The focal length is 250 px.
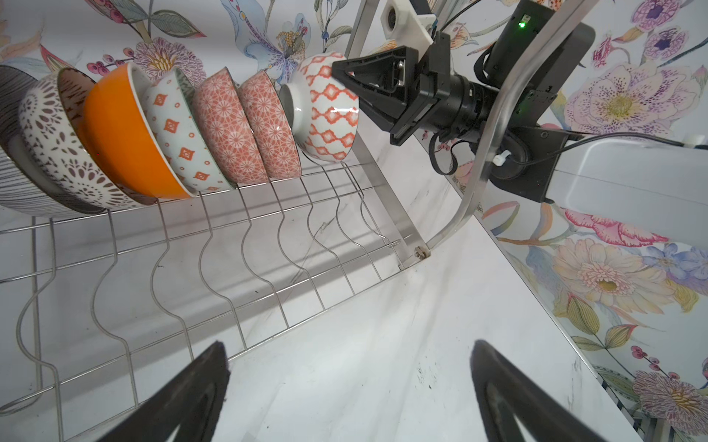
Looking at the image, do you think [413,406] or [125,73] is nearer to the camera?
[125,73]

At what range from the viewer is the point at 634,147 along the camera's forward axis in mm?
171

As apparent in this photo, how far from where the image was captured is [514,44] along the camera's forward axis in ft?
0.74

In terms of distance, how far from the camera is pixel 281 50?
42.0cm

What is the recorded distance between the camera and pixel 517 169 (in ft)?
0.75

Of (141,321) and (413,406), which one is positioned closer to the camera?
(141,321)

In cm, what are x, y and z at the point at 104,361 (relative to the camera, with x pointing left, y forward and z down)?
(21.0, 21.1, 11.8)

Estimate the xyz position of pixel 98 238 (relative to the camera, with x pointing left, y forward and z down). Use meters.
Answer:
(0.256, 0.252, 0.023)

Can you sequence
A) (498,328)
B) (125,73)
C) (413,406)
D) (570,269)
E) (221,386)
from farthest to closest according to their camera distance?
(570,269) > (498,328) > (413,406) > (125,73) > (221,386)

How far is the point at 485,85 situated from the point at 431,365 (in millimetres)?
312

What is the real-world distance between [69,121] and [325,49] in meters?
0.40

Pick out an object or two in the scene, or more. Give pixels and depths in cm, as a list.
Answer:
- orange bowl (122, 141): 16.8 cm

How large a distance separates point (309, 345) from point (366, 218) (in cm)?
18.3

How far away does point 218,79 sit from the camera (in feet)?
0.65

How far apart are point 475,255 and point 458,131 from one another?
0.23 m

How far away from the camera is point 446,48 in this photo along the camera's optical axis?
0.748 feet

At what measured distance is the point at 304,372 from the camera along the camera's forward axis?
0.26 meters

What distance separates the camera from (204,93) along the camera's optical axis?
0.20 meters
